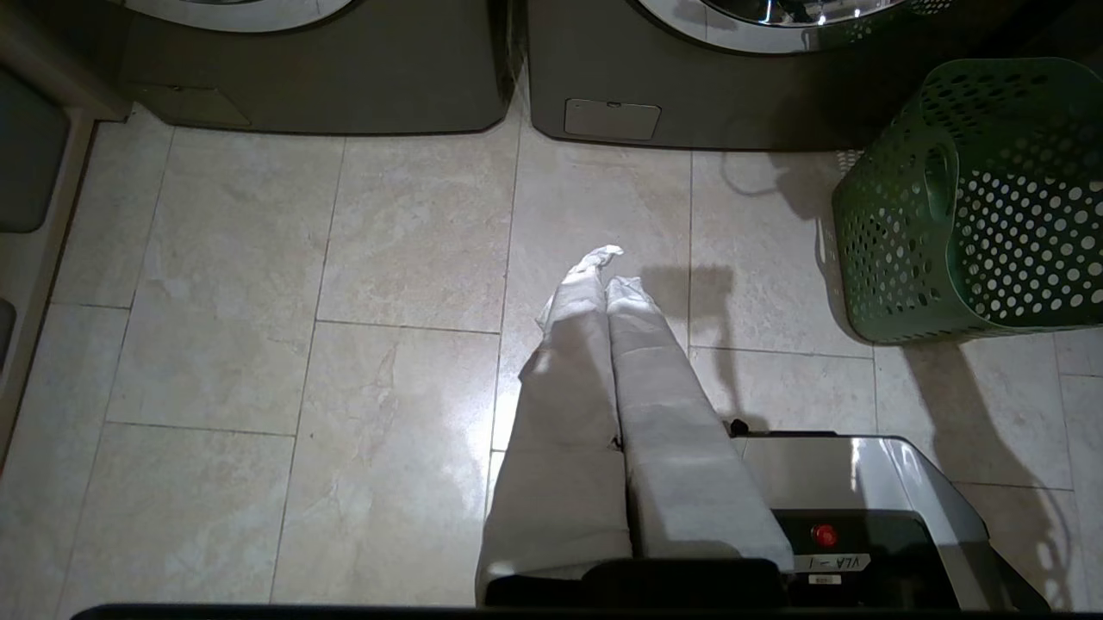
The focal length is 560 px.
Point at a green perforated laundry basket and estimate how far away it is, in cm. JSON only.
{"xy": [1012, 140], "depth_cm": 92.6}
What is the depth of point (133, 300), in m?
1.046
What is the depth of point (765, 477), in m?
0.717
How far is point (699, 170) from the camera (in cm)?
110.2
